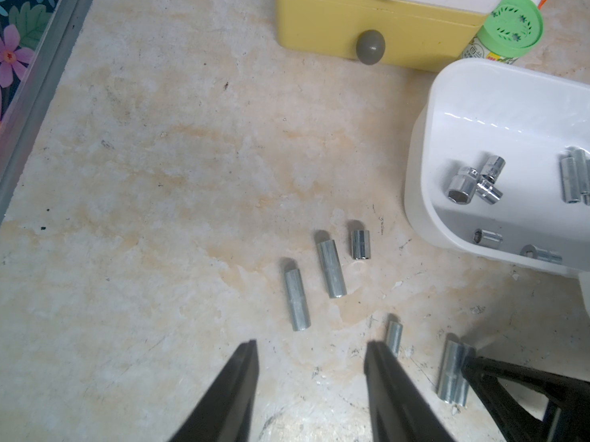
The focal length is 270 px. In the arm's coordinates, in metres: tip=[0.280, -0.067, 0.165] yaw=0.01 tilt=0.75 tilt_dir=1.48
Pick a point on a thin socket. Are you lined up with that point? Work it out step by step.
Thin socket: at (327, 249)
Where the gripper would land if lowered straight down: (302, 313)
Error right in the image ≈ 0.022 m
Error up in the image ≈ 0.051 m
Image right, in the arm's axes = (cos(yaw), sin(yaw)) = (cos(0.01), sin(0.01)) = (1.000, 0.010)
Image up, in the arm's axes = (-sin(yaw), cos(yaw)) = (-0.010, 1.000)
Move = error right * image right + error up * image up = 0.022 * (1.000, 0.010) + 0.051 * (-0.010, 1.000) = (0.021, 0.051) m
New position = tip + move = (0.280, -0.067) + (0.021, 0.051) = (0.301, -0.016) m
Length of the move = sqrt(0.021^2 + 0.051^2) = 0.055 m
Lined up (within 0.02 m)? 0.055 >= 0.02, so no
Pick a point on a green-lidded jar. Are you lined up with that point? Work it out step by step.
Green-lidded jar: at (511, 31)
Where the gripper would land if lowered straight down: (302, 313)
Error right in the image ≈ 0.206 m
Error up in the image ≈ 0.253 m
Image right, in the arm's axes = (cos(yaw), sin(yaw)) = (cos(0.01), sin(0.01)) = (1.000, 0.010)
Image up, in the arm's axes = (-sin(yaw), cos(yaw)) = (-0.010, 1.000)
Move = error right * image right + error up * image up = 0.206 * (1.000, 0.010) + 0.253 * (-0.010, 1.000) = (0.203, 0.255) m
New position = tip + move = (0.280, -0.067) + (0.203, 0.255) = (0.483, 0.188) m
Length of the move = sqrt(0.203^2 + 0.255^2) = 0.326 m
Lined up (within 0.02 m)? 0.326 >= 0.02, so no
